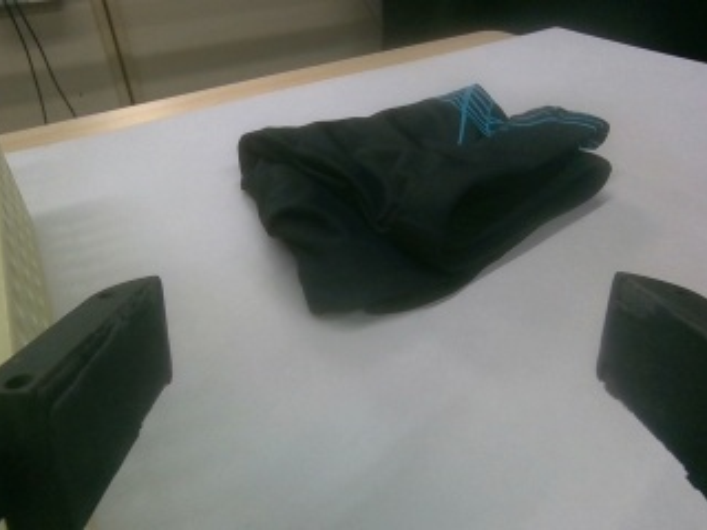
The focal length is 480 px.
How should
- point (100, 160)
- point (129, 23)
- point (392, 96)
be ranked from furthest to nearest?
point (129, 23), point (392, 96), point (100, 160)

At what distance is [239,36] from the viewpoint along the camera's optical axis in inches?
57.71

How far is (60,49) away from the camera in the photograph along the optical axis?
3.871ft

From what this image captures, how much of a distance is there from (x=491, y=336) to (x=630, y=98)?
0.343m

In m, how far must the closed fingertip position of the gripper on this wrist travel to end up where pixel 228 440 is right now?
0.094

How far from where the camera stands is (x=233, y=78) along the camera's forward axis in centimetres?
152.0

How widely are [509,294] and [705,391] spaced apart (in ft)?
0.535

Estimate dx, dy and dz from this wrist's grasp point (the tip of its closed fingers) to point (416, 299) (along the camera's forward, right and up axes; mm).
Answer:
(115, 24, -9)

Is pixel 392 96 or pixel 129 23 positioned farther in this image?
pixel 129 23

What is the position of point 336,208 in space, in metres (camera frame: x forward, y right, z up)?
(0.234, -0.008, 0.027)

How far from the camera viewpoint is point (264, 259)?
0.251 m

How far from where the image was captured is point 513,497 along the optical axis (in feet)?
0.522

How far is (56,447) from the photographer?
0.198ft

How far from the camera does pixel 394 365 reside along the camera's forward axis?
0.653ft

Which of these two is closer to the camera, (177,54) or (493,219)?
(493,219)

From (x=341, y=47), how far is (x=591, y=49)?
4.282 feet

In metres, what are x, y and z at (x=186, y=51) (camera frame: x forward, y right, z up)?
(1.394, -0.494, 0.630)

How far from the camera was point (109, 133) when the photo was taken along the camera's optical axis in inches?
14.37

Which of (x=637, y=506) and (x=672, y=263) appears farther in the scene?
(x=672, y=263)

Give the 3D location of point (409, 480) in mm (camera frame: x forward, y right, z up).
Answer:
(162, 19, -73)

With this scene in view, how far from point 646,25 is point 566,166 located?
736mm

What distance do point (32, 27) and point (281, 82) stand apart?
99.8 centimetres

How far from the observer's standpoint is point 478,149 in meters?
0.284

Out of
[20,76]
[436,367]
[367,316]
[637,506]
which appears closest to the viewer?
[637,506]

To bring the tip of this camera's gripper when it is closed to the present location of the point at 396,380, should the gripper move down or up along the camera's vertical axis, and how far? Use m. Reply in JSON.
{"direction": "down", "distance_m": 0.039}

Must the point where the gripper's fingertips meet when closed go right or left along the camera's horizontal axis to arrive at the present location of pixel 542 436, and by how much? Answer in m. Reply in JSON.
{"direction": "right", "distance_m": 0.063}
